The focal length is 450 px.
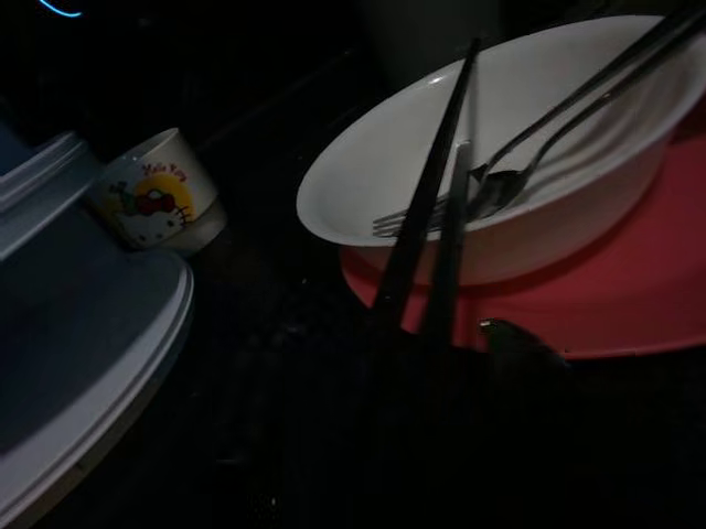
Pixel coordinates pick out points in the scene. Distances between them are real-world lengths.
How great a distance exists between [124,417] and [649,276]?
0.23m

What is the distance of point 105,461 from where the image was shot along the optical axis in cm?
21.1

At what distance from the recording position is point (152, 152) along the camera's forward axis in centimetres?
31.3

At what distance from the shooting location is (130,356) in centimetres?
24.2

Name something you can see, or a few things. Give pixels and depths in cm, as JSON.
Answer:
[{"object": "small white cup", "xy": [154, 204], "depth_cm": 32.1}]

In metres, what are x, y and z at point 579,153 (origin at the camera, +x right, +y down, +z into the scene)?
(0.097, -0.049, 0.199)

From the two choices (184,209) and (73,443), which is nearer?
(73,443)

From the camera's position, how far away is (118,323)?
10.89 inches

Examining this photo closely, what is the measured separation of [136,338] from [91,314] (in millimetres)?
74

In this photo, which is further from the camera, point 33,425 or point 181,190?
point 181,190

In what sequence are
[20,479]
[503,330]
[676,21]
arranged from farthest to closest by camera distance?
[20,479] → [676,21] → [503,330]

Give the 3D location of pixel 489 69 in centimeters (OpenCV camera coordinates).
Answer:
(6.7, -10.3, 23.7)

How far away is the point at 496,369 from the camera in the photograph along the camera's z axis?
0.09 m

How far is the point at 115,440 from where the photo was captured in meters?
0.21

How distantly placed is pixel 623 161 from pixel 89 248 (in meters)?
0.36

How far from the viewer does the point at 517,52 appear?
0.744 feet

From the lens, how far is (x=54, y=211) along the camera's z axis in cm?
20.1

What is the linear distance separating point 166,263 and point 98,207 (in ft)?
0.22
